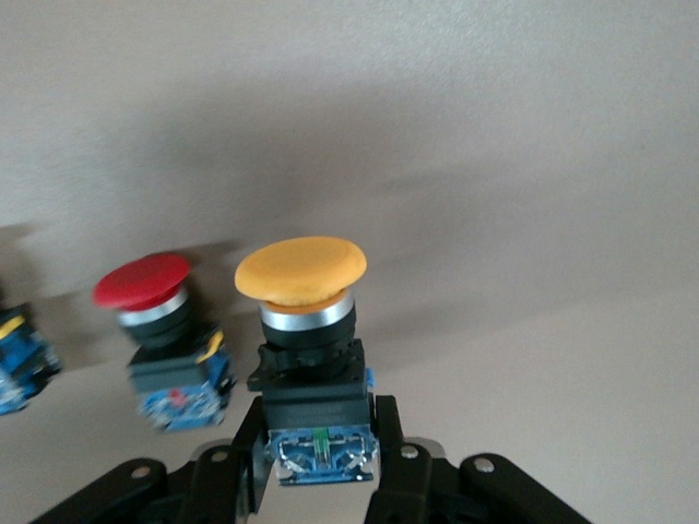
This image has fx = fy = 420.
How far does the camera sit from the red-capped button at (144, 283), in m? Approximately 0.174 m.
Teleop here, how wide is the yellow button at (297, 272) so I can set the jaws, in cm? roughly 3.8 cm
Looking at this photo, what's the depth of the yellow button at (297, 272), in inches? 4.8 in or so.
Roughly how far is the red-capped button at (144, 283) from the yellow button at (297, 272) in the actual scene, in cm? I'd say 8.7 cm.
